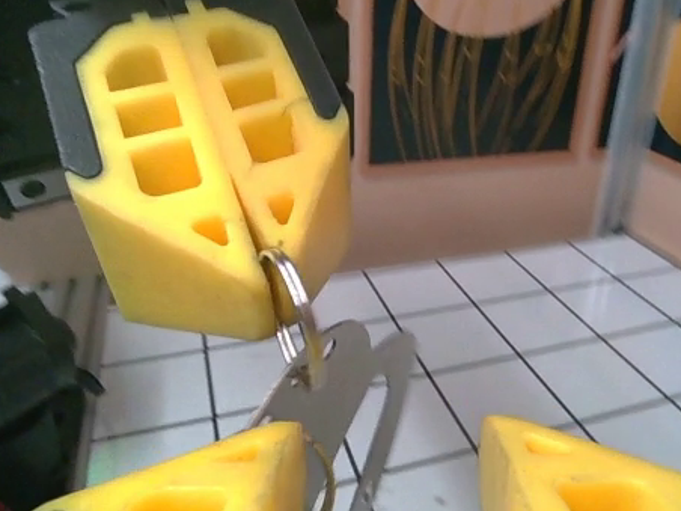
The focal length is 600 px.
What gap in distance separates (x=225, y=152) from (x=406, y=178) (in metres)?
0.697

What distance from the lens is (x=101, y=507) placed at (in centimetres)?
6.8

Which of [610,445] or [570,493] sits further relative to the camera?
[610,445]

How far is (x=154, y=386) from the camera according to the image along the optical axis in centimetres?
56.3

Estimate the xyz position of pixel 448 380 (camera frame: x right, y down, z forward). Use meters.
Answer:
(0.102, 0.118, 0.564)

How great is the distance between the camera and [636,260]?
2.540ft

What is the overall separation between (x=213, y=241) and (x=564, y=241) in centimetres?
79.7

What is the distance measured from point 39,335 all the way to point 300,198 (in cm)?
36.7

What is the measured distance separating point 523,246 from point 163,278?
763mm

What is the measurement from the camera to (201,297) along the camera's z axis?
10.3cm

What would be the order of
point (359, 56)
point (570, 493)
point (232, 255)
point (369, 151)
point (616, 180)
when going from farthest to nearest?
point (616, 180), point (369, 151), point (359, 56), point (232, 255), point (570, 493)

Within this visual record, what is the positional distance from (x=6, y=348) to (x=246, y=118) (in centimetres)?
35.3

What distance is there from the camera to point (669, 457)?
475 millimetres

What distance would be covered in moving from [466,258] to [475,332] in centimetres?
16.9

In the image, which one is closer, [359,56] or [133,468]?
[133,468]

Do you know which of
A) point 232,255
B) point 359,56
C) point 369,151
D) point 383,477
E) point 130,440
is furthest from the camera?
point 369,151

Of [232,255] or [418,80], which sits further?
[418,80]

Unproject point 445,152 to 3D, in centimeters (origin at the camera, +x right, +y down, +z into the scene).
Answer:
(14.1, -13.8, 79.0)

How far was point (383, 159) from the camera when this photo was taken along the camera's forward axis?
30.29 inches

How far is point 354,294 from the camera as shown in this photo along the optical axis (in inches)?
27.65

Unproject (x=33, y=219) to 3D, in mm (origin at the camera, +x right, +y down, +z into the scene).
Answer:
(-348, -42, 695)

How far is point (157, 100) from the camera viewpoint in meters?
0.110

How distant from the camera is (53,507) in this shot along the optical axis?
0.229 ft
